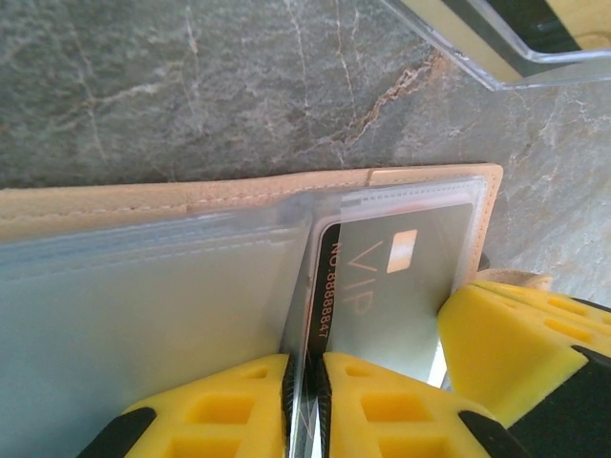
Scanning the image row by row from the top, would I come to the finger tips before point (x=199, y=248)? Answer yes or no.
No.
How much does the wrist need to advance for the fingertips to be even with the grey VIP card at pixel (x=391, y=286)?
0.013 metres ahead.
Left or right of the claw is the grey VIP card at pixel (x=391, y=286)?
Pretty sure it's right.
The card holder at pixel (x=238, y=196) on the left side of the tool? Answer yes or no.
yes
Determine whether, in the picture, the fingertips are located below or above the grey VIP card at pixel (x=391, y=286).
In the picture, the fingertips are below the grey VIP card at pixel (x=391, y=286).
